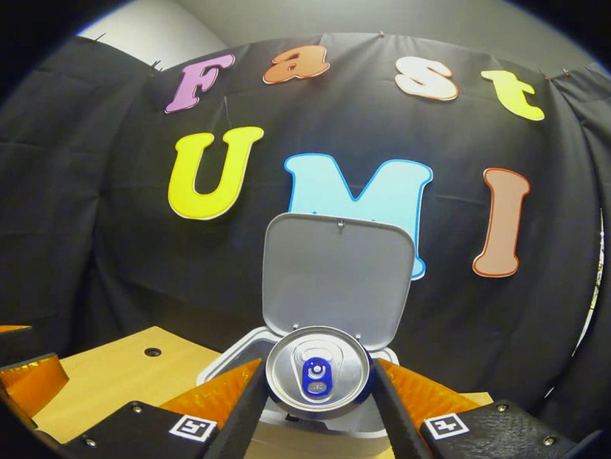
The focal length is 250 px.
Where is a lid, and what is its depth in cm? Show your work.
Location: (337, 259)
Edges: (263, 268), (407, 292)
Span in pixels = √((407 - 263)² + (292 - 268)²) = 146 px
Actual span ≈ 19.0 cm
Depth = focal length × actual span / span in pixels = 250 × 19.0 / 146 = 32.5 cm
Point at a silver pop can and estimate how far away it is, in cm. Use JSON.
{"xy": [317, 367], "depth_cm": 12.3}
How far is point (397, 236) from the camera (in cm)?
28.1
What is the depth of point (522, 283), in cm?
47.8
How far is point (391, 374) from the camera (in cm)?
12.1
